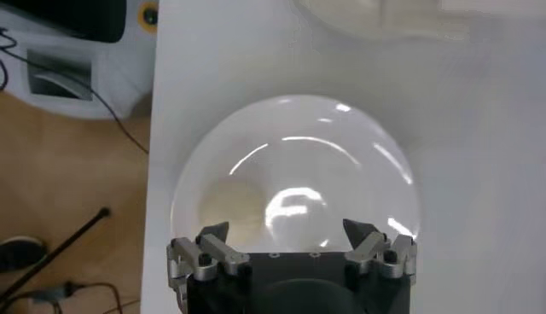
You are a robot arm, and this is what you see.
Query: I want to know how far the glossy plate @ x=358, y=171 is from the camera. In centimetres, please. Format: JSON
Result: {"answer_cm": 36.1}
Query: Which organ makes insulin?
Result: The pancreas
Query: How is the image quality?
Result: The image is somewhat soft and low in resolution, with bright glare in places.
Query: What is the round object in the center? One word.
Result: Plate
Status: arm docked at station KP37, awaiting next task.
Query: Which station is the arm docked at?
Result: Station KP37
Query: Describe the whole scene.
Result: A shiny, pale round plate sits on a white table, with a dark two-fingered gripper at the bottom edge. On the left, a brown floor is visible with cables and some equipment. Part of another pale object shows at the top.
